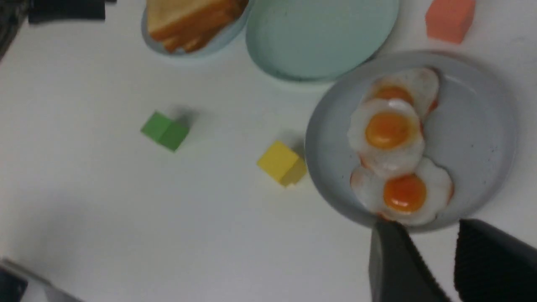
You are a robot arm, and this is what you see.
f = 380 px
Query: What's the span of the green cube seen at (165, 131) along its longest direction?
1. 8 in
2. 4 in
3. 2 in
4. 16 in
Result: 3
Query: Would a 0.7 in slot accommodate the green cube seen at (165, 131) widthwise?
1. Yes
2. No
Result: 2
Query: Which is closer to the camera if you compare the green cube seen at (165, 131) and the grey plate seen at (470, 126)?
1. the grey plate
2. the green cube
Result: 1
